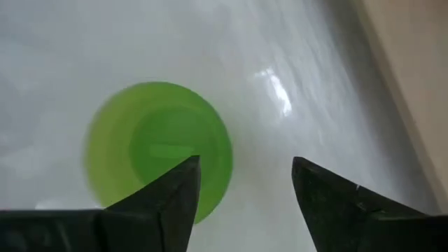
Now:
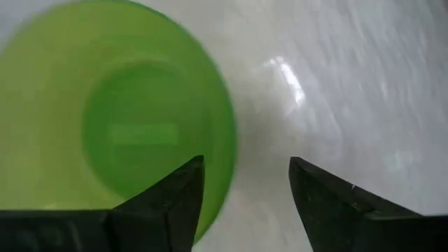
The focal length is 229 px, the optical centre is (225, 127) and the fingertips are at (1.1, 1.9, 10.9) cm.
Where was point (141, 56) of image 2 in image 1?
[167, 103]
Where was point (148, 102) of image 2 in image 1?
[174, 131]
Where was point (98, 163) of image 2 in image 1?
[140, 170]
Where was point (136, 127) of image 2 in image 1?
[165, 147]
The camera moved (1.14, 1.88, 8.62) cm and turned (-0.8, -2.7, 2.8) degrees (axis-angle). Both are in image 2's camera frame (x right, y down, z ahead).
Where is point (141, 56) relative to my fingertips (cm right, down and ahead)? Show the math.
Match in image 1: (167, 103)
Lens distortion: small
Corrected for the turn = (167, 103) rotated by (0.8, 2.7, -2.8) degrees = (177, 103)
Shift in y = 103 - 56 = 47 px
Pixels from centre = 103 - 127 = -24 px
Depth = (focal length * move down - pixels from centre * move ahead) / shift = (229 * 1.88 - (-24) * 8.62) / 47 = (430.52 - (-206.88)) / 47 = 637.4 / 47 = 13.6 cm
Right of the camera = (x - centre x) * depth / focal length = (141 - 225) * 13.6 / 229 = -5.0 cm
Down from the camera = (y - centre y) * depth / focal length = (56 - 127) * 13.6 / 229 = -4.2 cm
Offset = (right, down, depth) - fingertips = (-5.0, -4.2, 13.6) - (1.1, 1.9, 10.9) = (-6.1, -6.1, 2.7) cm
Between the fingers? no
